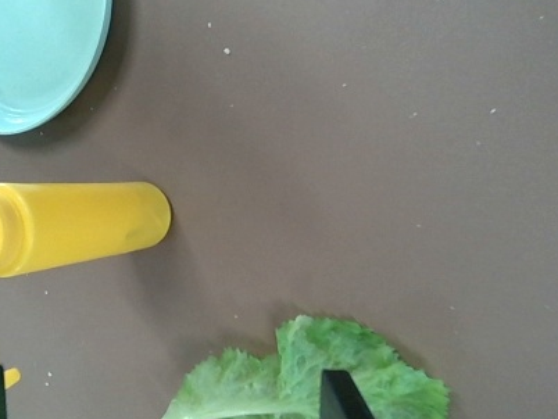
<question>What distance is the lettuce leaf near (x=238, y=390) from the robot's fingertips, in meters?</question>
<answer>The Euclidean distance from the gripper fingertips to the lettuce leaf near (x=238, y=390) is 0.189m.</answer>
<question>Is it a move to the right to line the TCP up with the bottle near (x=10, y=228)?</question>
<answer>No</answer>
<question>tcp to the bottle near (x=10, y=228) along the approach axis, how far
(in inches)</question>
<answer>The fingertips would draw even with the bottle near (x=10, y=228) after a forward move of 3.9in.</answer>
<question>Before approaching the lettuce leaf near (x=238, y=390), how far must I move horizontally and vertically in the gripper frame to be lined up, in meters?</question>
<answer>Aligning the claw with the lettuce leaf near (x=238, y=390) in gripper coordinates takes 0.034m to the right and 0.089m down.</answer>
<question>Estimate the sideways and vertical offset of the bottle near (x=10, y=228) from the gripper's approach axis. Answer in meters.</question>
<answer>In the gripper's own frame, pointing the fingers straight at the bottle near (x=10, y=228) calls for a shift of 0.081m to the left and 0.028m up.</answer>
